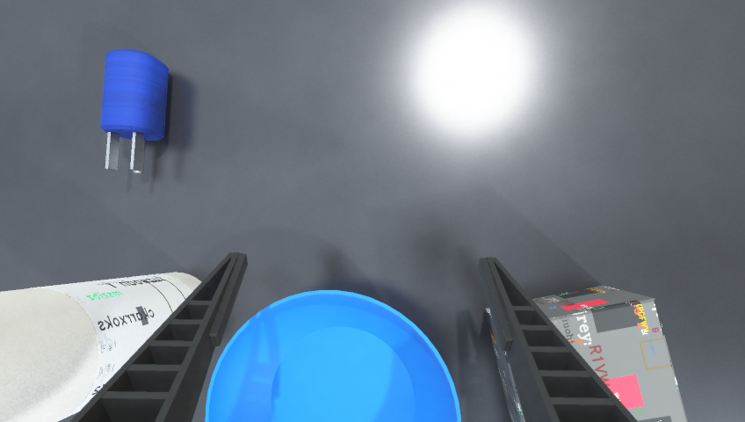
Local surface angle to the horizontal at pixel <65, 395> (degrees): 90
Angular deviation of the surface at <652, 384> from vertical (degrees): 90
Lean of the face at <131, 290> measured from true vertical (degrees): 0
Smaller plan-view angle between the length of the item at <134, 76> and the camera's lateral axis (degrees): 88
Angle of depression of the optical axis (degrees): 81
